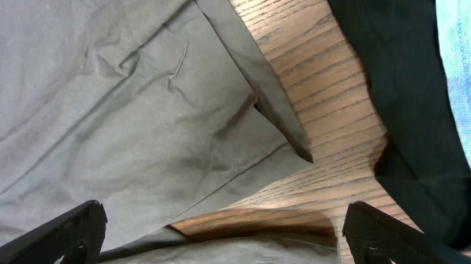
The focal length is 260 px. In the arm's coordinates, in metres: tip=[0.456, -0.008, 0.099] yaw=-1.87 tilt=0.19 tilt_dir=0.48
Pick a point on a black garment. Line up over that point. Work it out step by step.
Black garment: at (383, 7)
Spot straight below the gripper: (244, 127)
Gap right in the picture ~ 0.081 m
Gap up in the picture ~ 0.083 m
Picture right, in the arm's axes = (cos(yaw), sin(yaw)) = (cos(-1.87), sin(-1.87)) = (-0.295, -0.956)
Picture up, in the arm's axes = (-sin(yaw), cos(yaw)) = (0.956, -0.295)
Move = gap right * picture right + gap up * picture up = 0.081 * (-0.295, -0.956) + 0.083 * (0.956, -0.295) = (0.055, -0.102) m
Target = tip + move = (0.456, -0.008) + (0.055, -0.102) = (0.511, -0.110) m
Length of the move = sqrt(0.055**2 + (-0.102)**2) = 0.116 m
Lined up before moving (within 0.02 m)? 0.116 >= 0.02, so no
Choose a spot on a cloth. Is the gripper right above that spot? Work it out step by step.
Cloth: at (118, 121)
Spot straight below the gripper: (244, 127)
Gap right in the picture ~ -0.102 m
Gap up in the picture ~ -0.001 m
Picture right, in the arm's axes = (cos(yaw), sin(yaw)) = (cos(-1.87), sin(-1.87)) = (-0.295, -0.956)
Picture up, in the arm's axes = (-sin(yaw), cos(yaw)) = (0.956, -0.295)
Move = gap right * picture right + gap up * picture up = -0.102 * (-0.295, -0.956) + (-0.001) * (0.956, -0.295) = (0.029, 0.098) m
Target = tip + move = (0.456, -0.008) + (0.029, 0.098) = (0.485, 0.090) m
Length of the move = sqrt(0.029**2 + 0.098**2) = 0.102 m
Lined up (within 0.02 m)? 0.102 >= 0.02, so no
